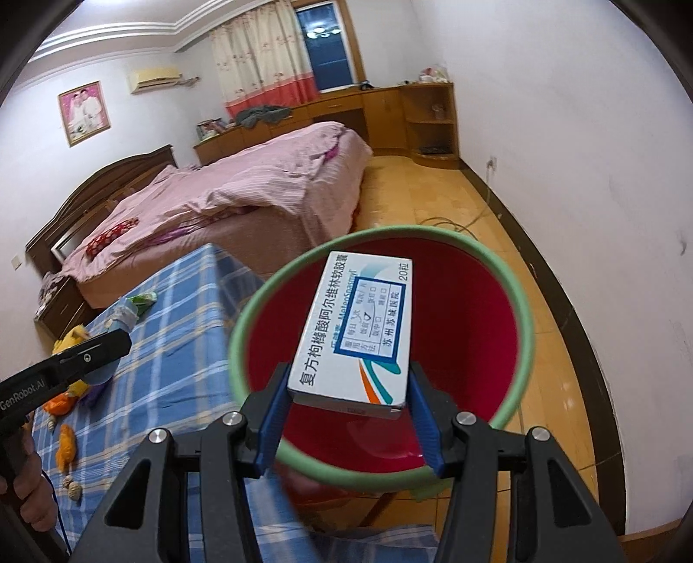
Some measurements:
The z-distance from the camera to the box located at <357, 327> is 4.8 inches.
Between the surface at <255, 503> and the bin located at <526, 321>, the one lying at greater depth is the bin located at <526, 321>.
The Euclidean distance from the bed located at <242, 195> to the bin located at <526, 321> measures 32.2 inches.
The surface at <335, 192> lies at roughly 40.8 inches from the camera.
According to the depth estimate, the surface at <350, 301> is 5.1 inches from the camera.
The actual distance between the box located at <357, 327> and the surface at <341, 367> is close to 0.8 inches.
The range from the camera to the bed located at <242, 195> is 29.3 inches.
